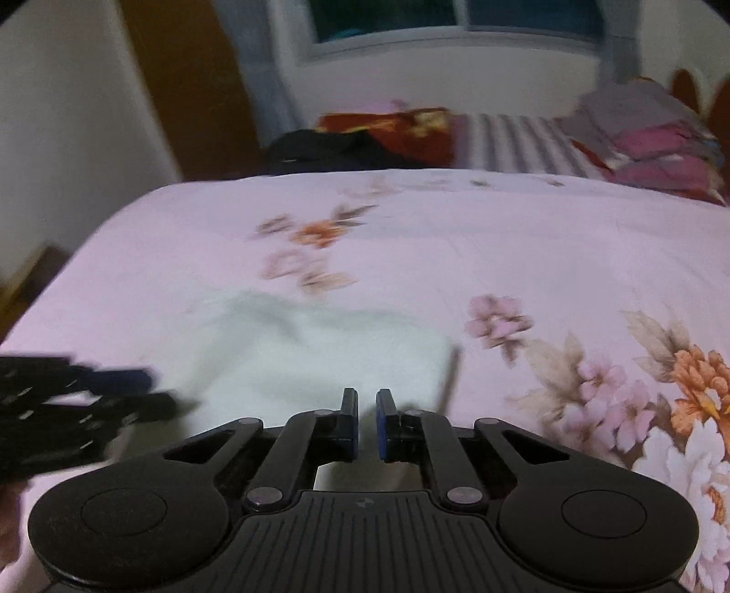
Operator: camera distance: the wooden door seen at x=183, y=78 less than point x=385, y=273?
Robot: No.
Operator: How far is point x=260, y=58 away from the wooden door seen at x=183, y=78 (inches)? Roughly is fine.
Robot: 25 inches.
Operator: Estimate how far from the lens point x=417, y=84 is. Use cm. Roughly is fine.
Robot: 143 centimeters.
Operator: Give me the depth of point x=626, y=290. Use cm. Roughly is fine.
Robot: 21 centimeters.
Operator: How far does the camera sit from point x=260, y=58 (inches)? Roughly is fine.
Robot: 53 inches.
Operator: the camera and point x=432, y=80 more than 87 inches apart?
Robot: No.
